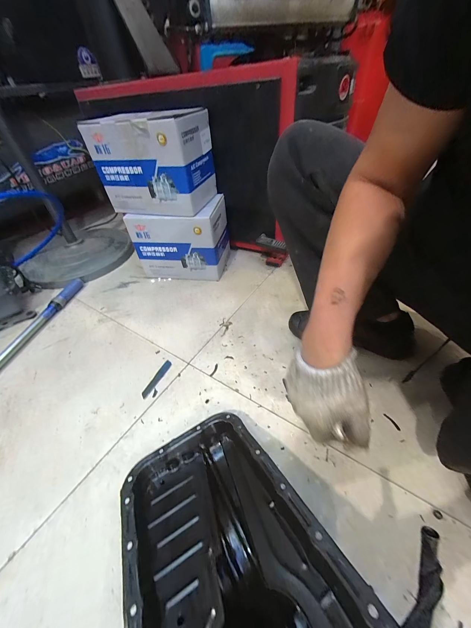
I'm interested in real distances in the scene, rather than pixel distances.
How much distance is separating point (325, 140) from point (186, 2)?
0.549 meters

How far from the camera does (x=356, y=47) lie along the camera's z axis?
3.718 ft

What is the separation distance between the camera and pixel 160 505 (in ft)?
1.158

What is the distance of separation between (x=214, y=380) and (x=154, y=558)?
0.291 meters

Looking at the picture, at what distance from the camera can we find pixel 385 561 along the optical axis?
319 mm

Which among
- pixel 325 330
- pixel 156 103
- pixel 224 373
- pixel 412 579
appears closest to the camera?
pixel 325 330

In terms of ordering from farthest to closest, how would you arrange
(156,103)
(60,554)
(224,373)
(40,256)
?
1. (40,256)
2. (156,103)
3. (224,373)
4. (60,554)

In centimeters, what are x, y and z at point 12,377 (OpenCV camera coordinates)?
(-55.0, 15.6, 58.2)

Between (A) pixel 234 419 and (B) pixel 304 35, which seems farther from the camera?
(B) pixel 304 35

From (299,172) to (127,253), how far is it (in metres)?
0.795

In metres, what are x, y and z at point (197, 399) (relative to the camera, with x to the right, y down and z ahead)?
(-0.082, 0.182, 0.503)

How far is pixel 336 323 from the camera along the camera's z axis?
267 mm

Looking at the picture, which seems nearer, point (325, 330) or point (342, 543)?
point (325, 330)

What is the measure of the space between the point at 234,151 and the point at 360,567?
2.946 ft

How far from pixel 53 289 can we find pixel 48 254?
192mm

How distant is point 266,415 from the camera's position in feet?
1.543

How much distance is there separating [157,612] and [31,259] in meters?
1.121

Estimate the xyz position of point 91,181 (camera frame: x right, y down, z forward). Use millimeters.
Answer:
(-727, -669, 1193)

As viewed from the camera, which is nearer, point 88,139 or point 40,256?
point 88,139

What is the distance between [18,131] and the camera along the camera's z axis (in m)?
0.855

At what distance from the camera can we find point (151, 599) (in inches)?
10.17

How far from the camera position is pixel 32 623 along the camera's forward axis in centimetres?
30.3

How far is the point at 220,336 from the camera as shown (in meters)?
0.624
